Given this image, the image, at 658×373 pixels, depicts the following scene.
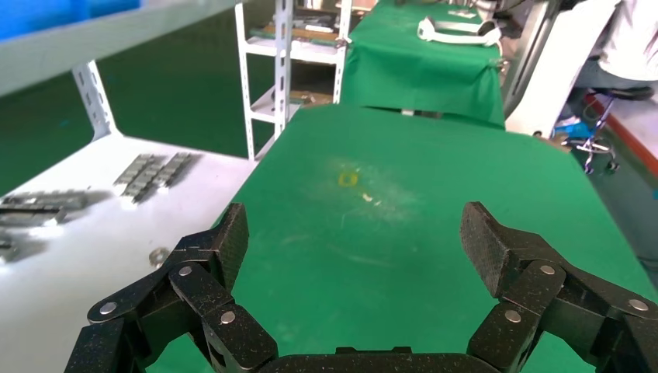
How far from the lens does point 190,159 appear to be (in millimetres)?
765

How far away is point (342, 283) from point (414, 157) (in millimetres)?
332

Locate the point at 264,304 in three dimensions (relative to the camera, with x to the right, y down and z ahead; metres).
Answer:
(-0.075, 0.130, 0.387)

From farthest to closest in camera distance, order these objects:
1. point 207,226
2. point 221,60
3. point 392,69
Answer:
point 221,60 > point 392,69 > point 207,226

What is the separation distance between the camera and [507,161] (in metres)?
0.670

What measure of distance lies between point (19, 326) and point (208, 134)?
1873 mm

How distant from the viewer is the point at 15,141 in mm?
2025

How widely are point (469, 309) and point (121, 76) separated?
10.527 ft

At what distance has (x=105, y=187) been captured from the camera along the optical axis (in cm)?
66.7

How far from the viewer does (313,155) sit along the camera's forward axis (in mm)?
628

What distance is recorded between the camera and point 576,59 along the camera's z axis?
1614 millimetres

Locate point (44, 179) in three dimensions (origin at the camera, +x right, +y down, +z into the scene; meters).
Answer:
(-0.573, -0.023, 0.672)

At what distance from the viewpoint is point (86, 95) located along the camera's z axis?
0.755m

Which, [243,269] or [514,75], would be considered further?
[514,75]

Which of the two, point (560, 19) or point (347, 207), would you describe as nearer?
point (347, 207)

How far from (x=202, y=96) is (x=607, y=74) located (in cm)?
274.0

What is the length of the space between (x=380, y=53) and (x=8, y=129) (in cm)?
237.6

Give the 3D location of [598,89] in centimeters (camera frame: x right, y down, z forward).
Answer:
(173.7, -65.2, 216.1)

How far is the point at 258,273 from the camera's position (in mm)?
418

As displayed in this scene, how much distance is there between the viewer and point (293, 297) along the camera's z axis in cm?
39.8

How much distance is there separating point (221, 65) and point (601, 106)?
3.179 m

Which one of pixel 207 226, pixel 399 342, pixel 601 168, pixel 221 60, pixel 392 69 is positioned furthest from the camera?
pixel 221 60

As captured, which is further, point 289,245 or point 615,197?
point 615,197
